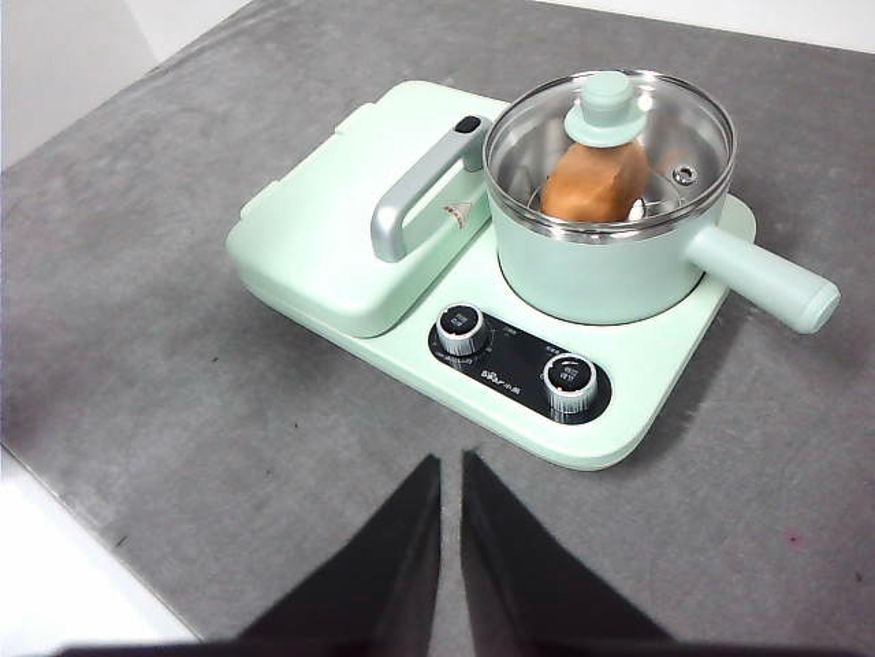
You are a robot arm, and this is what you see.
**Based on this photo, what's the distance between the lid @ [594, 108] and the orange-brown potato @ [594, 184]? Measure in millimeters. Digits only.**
48

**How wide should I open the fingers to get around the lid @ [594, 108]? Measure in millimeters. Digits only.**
100

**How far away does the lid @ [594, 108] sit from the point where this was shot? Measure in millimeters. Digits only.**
362

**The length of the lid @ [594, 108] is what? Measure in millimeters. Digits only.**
152

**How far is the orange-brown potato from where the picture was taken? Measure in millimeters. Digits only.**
391

